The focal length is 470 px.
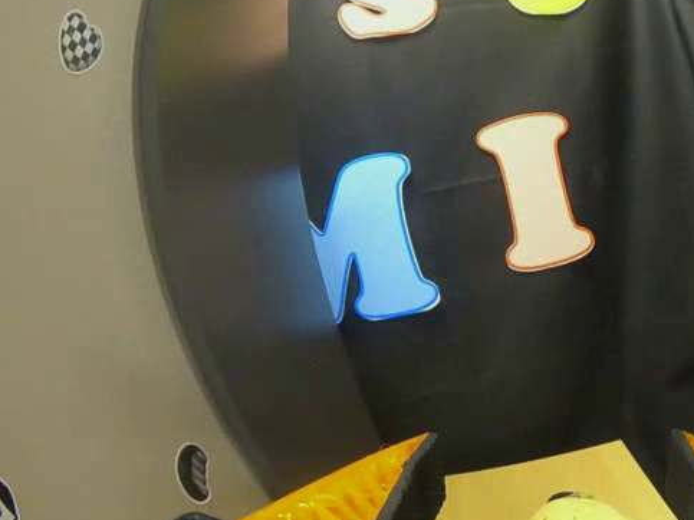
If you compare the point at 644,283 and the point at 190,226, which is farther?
the point at 644,283

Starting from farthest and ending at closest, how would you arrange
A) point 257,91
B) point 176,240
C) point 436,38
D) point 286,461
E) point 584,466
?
point 436,38 → point 584,466 → point 257,91 → point 286,461 → point 176,240

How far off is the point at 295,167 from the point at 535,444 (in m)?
0.716

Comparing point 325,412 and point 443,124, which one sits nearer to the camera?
point 325,412

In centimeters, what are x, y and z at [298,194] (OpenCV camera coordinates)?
(-6.7, -9.3, 59.7)

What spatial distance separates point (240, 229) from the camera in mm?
422

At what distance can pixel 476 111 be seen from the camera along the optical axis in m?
0.767

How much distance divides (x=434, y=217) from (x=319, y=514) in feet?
2.359

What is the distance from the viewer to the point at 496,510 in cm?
62.8

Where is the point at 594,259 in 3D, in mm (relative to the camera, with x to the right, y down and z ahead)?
(443, -1, 740)

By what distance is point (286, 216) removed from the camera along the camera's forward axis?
21.61 inches

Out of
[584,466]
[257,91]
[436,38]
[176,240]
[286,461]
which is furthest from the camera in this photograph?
[436,38]

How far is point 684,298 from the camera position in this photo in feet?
2.109

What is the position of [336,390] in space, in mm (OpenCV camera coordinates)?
(-23, 185, 575)

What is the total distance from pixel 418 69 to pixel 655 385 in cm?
83.3

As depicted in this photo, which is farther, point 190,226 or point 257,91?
point 257,91

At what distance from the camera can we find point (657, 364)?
2.291ft

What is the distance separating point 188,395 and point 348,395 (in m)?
0.338

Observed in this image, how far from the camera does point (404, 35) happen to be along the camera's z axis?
2.550 ft

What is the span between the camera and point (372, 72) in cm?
78.4

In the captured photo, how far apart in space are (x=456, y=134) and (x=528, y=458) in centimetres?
72.7

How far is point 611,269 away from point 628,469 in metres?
0.423

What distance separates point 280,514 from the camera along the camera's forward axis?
10.3 centimetres
